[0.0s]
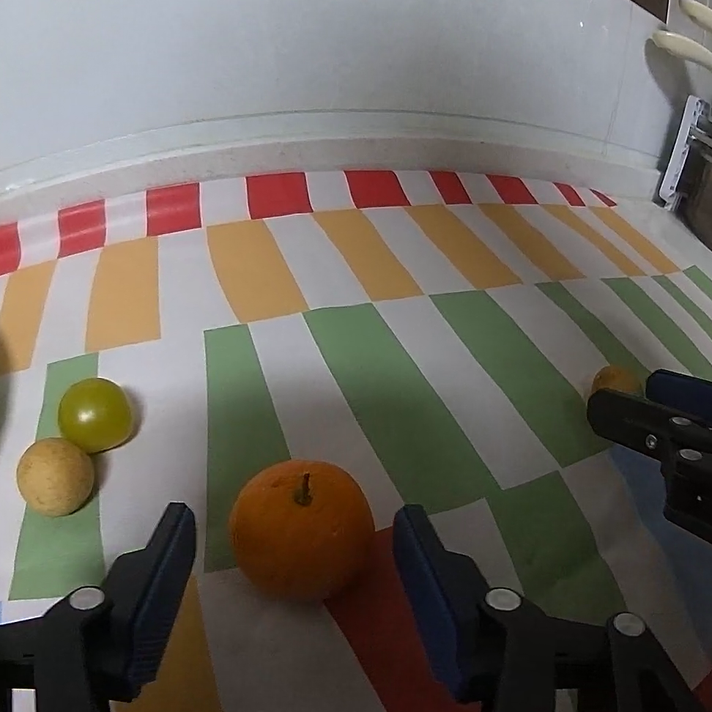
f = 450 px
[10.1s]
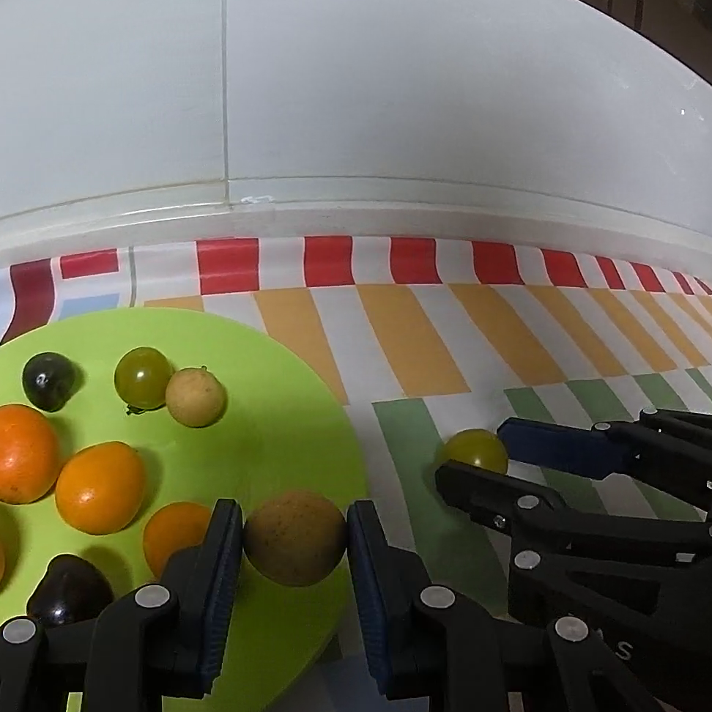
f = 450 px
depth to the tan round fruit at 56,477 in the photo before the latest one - 5.1 in
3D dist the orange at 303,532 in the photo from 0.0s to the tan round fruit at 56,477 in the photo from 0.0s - 3.2 in
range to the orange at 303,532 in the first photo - 4.2 in
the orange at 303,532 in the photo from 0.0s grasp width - 1.5 in
